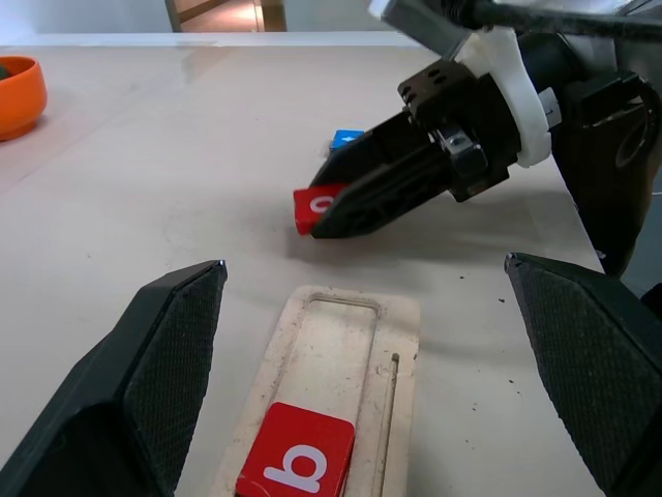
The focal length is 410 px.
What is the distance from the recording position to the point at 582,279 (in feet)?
0.251

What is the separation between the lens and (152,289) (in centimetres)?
7.8

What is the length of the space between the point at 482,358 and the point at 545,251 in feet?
0.268

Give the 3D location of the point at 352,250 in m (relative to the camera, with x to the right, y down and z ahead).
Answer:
(0.012, -0.001, 0.215)

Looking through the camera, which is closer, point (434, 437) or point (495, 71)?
point (434, 437)

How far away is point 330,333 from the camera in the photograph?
6.75 inches

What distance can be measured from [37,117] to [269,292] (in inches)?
13.47

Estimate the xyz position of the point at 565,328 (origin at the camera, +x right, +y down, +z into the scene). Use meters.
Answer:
(0.046, 0.015, 0.079)

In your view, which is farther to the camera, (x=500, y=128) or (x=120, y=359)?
(x=500, y=128)

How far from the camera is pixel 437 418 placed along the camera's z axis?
0.467 feet

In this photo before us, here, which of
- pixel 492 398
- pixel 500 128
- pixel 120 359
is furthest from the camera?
pixel 500 128

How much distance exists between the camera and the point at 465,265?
202 mm

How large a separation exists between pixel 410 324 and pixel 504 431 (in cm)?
5.1

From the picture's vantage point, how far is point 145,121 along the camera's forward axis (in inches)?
14.92

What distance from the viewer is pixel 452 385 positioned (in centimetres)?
15.2

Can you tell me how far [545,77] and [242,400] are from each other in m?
0.184

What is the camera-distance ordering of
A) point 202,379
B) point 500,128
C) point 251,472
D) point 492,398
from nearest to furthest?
point 202,379 < point 251,472 < point 492,398 < point 500,128

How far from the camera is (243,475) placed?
122 mm

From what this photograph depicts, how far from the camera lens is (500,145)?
17.9 centimetres

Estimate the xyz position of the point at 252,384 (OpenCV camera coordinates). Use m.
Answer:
(-0.030, 0.052, 0.157)

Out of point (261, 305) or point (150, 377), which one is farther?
point (261, 305)

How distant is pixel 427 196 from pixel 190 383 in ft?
0.488

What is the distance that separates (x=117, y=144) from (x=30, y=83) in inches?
4.16
